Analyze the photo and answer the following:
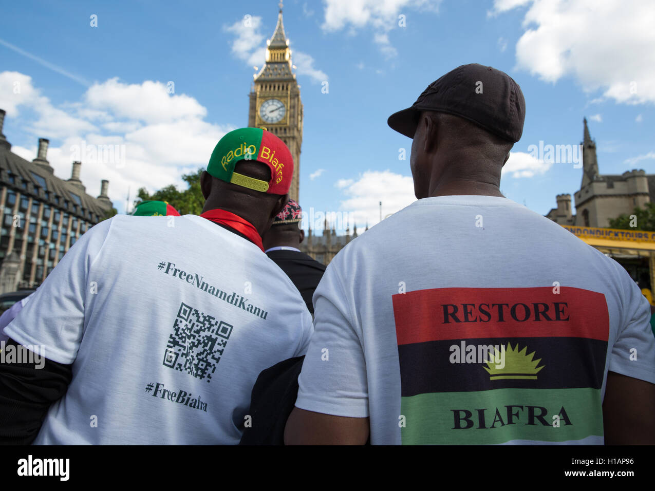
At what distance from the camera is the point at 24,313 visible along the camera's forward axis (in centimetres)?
128

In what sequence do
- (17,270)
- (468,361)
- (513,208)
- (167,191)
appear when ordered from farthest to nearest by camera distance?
(167,191) > (17,270) > (513,208) > (468,361)

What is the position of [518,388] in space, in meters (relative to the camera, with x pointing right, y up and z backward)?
(0.50, -0.38, -1.03)

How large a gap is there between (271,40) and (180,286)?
73.8 metres

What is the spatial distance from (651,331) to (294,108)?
210 feet

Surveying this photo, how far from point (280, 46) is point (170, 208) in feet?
224

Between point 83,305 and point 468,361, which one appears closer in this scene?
point 468,361

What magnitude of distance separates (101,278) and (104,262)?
6 cm

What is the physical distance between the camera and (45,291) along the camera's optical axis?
1.30 metres

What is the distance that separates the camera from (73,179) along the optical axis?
69712 mm

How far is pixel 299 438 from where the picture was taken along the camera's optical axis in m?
1.04

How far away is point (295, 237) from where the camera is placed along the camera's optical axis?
386 cm

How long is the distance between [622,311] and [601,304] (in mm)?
125

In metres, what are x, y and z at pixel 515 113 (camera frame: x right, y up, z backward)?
(0.63, 0.44, -1.31)

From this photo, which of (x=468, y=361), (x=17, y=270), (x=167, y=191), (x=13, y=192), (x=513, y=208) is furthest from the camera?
(x=13, y=192)

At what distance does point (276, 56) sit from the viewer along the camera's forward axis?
64.1 m

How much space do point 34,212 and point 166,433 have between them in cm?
6040

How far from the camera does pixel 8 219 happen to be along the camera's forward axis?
44.3 metres

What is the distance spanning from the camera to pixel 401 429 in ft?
3.32

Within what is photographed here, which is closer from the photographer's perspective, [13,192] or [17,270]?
[17,270]

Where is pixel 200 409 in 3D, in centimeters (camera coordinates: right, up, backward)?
(-46, -59, -141)

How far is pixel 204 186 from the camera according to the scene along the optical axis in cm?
205

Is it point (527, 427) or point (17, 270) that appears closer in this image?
point (527, 427)
